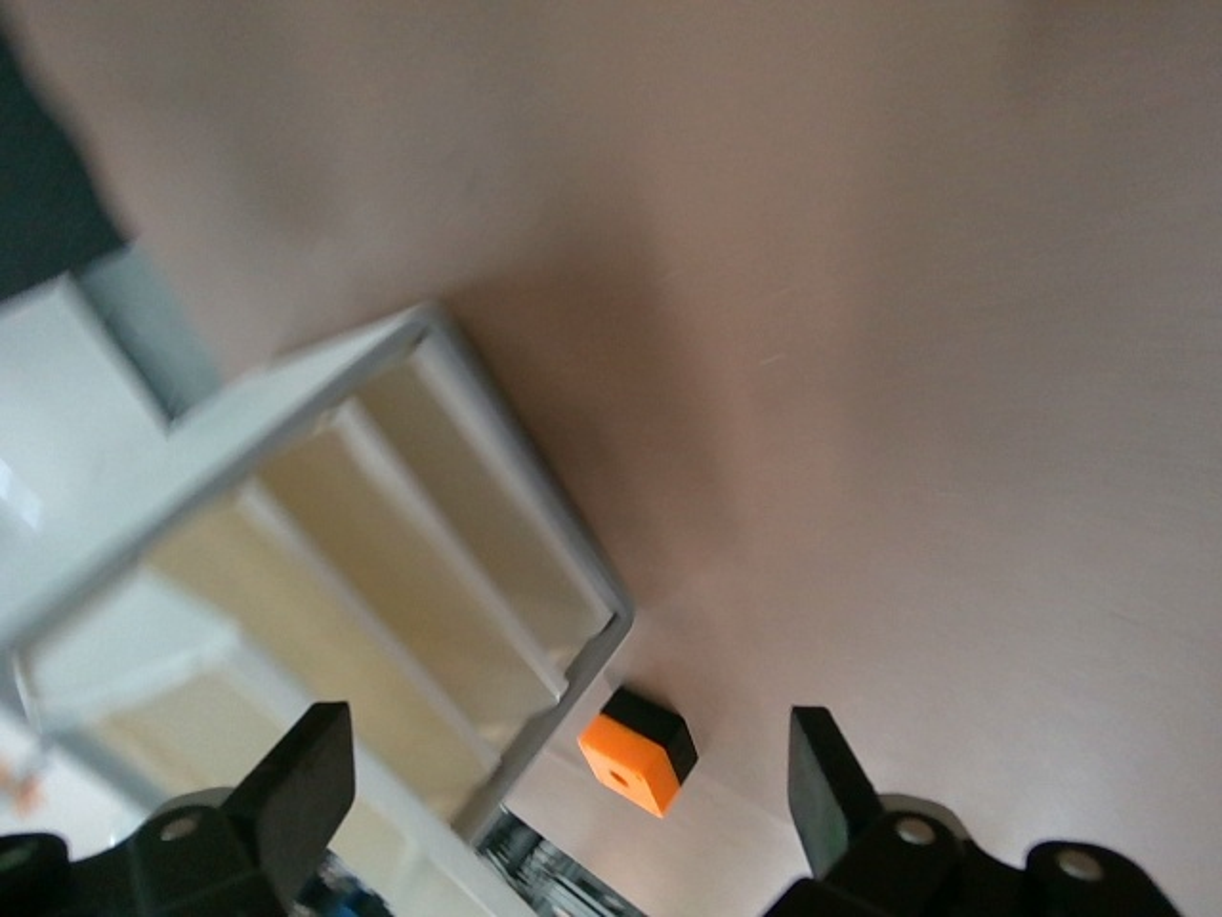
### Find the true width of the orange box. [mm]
98 millimetres

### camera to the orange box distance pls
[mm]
642 millimetres

